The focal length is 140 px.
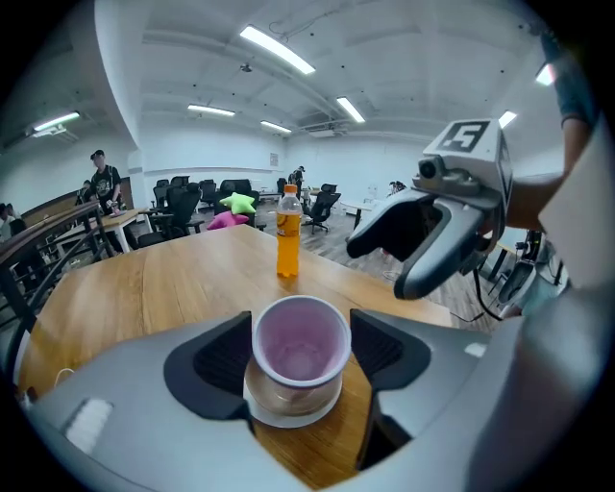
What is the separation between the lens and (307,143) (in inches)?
202.83

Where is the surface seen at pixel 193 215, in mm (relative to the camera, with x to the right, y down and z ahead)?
(-3308, -861, 3813)

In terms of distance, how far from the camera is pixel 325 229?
337.1 centimetres

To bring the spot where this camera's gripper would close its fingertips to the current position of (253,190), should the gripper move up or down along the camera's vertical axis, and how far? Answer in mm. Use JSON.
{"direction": "up", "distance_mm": 651}

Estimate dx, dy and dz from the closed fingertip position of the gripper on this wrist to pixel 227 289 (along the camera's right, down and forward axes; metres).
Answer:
(-0.188, 0.059, 0.212)

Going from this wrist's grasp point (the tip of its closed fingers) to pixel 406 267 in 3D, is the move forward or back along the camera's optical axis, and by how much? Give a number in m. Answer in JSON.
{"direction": "back", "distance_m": 0.023}

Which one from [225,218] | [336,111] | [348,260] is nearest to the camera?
[225,218]

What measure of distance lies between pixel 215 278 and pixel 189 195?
5.885ft

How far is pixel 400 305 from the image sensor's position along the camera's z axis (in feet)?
0.991

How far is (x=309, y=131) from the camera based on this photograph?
14.138ft

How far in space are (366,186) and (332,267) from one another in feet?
15.585

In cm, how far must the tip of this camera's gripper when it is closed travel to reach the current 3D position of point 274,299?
22.7

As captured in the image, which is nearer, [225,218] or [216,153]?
[225,218]

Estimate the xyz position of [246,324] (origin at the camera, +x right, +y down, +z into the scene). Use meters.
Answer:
(-0.033, 0.049, 0.078)

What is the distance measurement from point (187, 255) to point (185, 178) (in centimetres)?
204.6

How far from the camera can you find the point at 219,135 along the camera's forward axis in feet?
12.290

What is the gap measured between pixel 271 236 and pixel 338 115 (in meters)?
5.031

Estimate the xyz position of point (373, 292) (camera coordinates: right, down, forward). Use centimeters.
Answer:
(19.0, 12.9, 34.8)

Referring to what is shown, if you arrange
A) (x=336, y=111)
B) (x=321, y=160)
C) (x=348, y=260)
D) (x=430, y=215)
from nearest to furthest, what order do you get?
1. (x=430, y=215)
2. (x=348, y=260)
3. (x=336, y=111)
4. (x=321, y=160)

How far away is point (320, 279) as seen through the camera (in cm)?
39.6

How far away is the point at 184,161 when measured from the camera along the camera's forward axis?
3315 mm

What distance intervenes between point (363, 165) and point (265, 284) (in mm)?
5119

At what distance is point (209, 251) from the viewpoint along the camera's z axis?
492 millimetres

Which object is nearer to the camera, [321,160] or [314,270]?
[314,270]

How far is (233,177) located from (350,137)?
435.5 centimetres

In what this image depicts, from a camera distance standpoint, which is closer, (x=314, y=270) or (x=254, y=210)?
(x=314, y=270)

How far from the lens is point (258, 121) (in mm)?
4059
